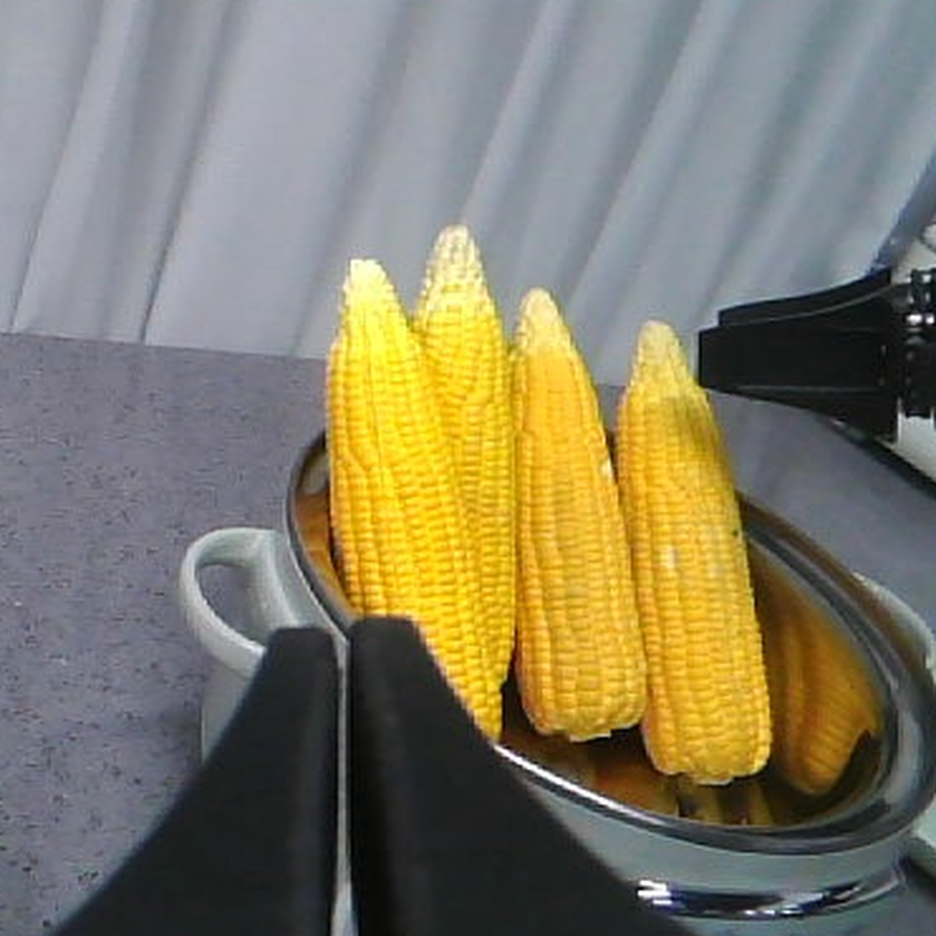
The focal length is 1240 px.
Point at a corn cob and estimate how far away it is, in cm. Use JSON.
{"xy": [581, 662], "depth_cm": 46.4}
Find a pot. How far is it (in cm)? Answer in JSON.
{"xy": [778, 864], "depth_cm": 34.7}
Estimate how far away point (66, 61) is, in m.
0.695
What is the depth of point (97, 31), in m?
0.683
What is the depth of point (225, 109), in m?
0.739
